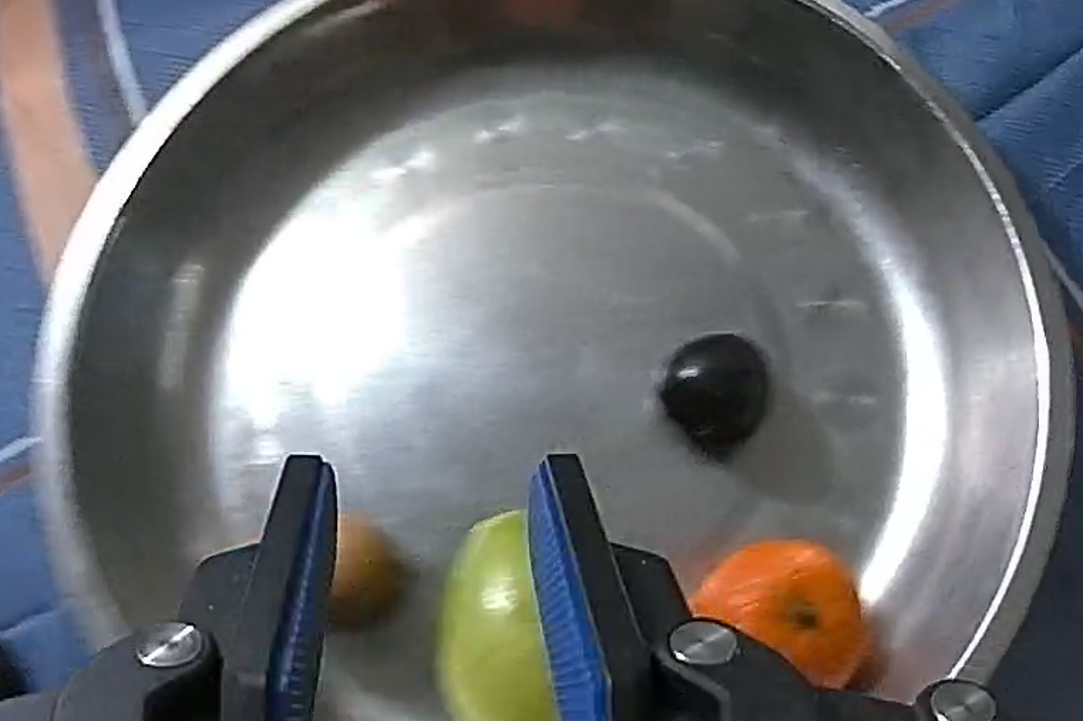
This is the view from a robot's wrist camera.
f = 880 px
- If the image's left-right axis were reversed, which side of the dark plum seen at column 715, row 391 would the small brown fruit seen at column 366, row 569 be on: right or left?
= right
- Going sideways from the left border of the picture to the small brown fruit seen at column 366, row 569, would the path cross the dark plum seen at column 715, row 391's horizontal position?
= no
